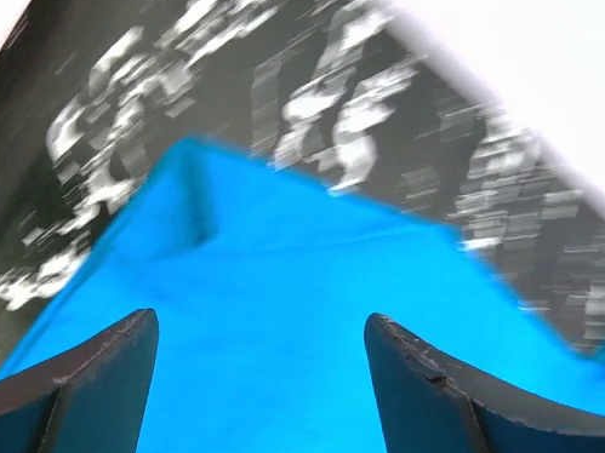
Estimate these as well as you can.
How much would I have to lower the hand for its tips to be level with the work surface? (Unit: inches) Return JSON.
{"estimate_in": 5.4}

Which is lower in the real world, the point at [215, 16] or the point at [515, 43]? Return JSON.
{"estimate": "point at [215, 16]"}

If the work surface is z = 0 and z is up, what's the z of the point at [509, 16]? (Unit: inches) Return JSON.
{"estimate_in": 2.7}

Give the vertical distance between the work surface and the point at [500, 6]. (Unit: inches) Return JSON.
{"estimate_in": 2.7}

